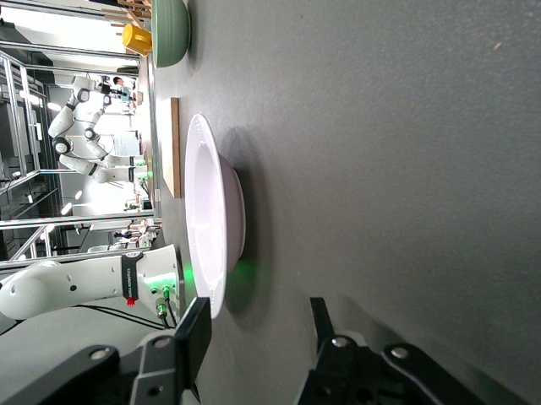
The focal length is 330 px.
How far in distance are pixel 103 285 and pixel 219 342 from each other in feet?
1.604

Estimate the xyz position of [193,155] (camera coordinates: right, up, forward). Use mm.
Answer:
(-99, 60, 406)

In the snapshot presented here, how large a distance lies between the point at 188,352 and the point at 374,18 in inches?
6.26

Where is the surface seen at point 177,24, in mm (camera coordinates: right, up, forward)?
(-153, 285, 516)

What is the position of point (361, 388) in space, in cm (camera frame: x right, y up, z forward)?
(2.8, -5.9, 10.4)

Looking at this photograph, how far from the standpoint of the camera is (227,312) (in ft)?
1.368

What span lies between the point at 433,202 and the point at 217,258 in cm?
29.2

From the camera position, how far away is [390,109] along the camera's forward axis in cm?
13.5

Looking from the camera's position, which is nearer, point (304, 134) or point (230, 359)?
point (304, 134)

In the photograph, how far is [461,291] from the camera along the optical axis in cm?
11.0

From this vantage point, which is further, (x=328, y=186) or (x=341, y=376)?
(x=328, y=186)

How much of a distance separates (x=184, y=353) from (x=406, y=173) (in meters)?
0.110

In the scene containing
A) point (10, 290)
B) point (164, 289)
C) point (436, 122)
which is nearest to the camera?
point (436, 122)

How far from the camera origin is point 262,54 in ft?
0.852

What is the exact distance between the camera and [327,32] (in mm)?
175

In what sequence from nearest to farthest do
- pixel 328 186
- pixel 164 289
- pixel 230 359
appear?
1. pixel 328 186
2. pixel 230 359
3. pixel 164 289

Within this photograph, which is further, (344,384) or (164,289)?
(164,289)

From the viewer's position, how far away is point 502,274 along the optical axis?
0.097 metres

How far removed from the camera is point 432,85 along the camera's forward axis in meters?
0.116

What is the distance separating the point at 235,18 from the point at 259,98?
0.109 metres

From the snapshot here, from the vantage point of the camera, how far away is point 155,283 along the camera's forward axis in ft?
2.795

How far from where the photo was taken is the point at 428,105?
0.118 metres

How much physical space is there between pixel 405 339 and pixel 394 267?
1.18 inches
